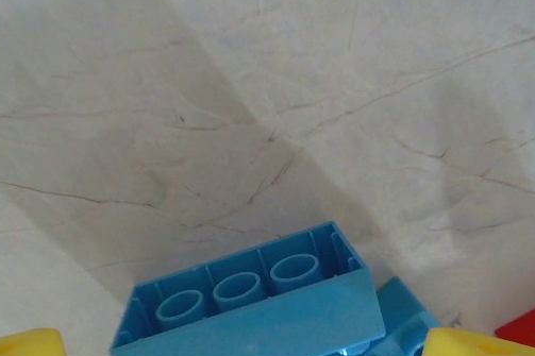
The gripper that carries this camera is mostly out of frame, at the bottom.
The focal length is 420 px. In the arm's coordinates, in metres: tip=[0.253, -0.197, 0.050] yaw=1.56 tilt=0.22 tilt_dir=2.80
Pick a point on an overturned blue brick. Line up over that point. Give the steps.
Overturned blue brick: pixel (247, 324)
Where the gripper would land: (242, 338)
Gap right in the picture ≈ 0.001 m
Gap up in the picture ≈ 0.004 m
Picture right, in the arm's axes = (cos(yaw), sin(yaw)) = (cos(1.56), sin(1.56)) = (0.011, 1.000)
Picture up, in the arm's axes = (-sin(yaw), cos(yaw)) = (-1.000, 0.011)
Move = gap right × picture right + gap up × picture up = 0.001 × (0.011, 1.000) + 0.004 × (-1.000, 0.011) = (-0.004, 0.001) m
Target = tip + move = (0.253, -0.197) + (-0.004, 0.001) = (0.249, -0.196) m
Distance to move = √((-0.004)² + 0.001²) = 0.004 m
Lined up already (within 0.02 m)? 0.004 < 0.02, so yes
